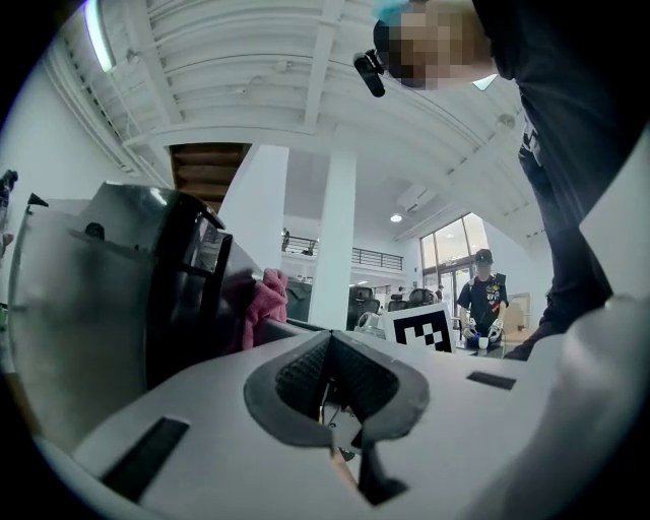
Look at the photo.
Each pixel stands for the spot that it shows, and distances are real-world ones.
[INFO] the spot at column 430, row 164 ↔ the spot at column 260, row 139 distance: 2.10 m.
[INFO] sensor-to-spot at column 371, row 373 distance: 0.07 m.
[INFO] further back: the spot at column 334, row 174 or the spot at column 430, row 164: The spot at column 430, row 164.
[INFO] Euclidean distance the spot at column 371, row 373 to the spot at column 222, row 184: 2.75 m.
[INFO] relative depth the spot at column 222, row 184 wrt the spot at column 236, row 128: 0.73 m.
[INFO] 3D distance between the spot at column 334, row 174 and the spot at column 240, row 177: 0.90 m.
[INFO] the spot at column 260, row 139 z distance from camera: 1.40 m.
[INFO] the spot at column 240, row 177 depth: 1.26 m.
